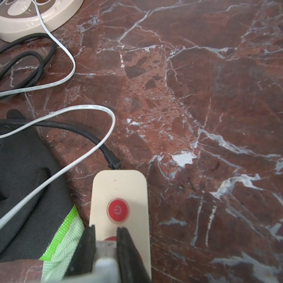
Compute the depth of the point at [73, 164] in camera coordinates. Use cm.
16.6

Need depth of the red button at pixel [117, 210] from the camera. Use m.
0.123

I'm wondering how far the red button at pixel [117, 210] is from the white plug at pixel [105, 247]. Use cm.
5.0

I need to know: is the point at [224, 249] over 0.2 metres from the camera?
No.

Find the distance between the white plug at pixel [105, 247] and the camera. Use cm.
7.3

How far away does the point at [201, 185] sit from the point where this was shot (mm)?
161

